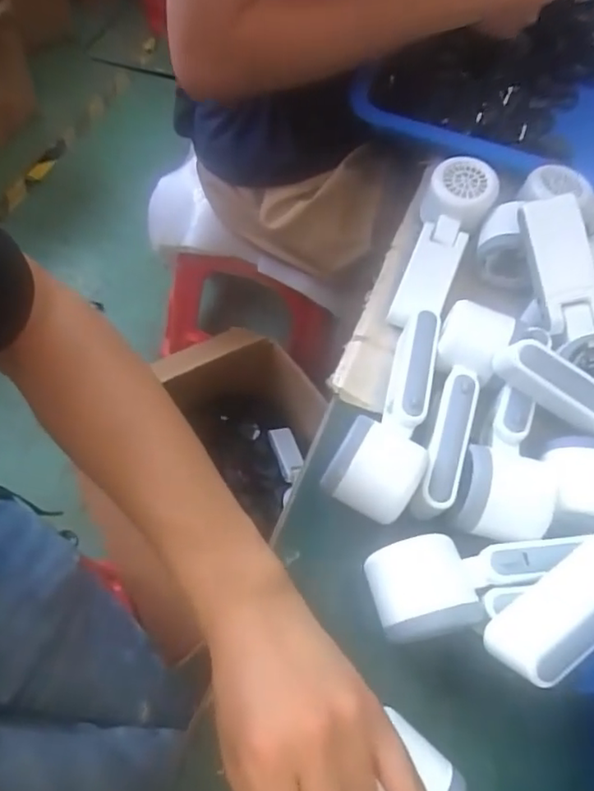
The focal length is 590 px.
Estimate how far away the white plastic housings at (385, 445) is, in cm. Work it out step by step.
Edges: (438, 316), (337, 500)
Actual size ≈ 15.2 cm
Size in pixels = √((438 − 337)² + (500 − 316)²) = 210 px
Distance = focal length × actual size / size in pixels = 590 × 15.2 / 210 = 42.7 cm
